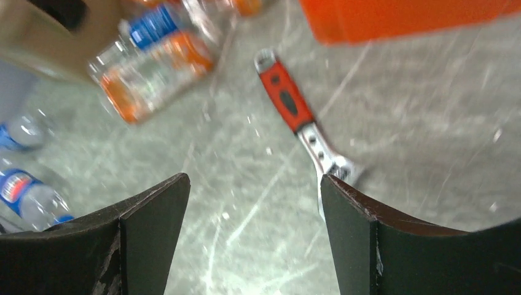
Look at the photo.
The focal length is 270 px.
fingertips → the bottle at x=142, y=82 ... 0.33 metres
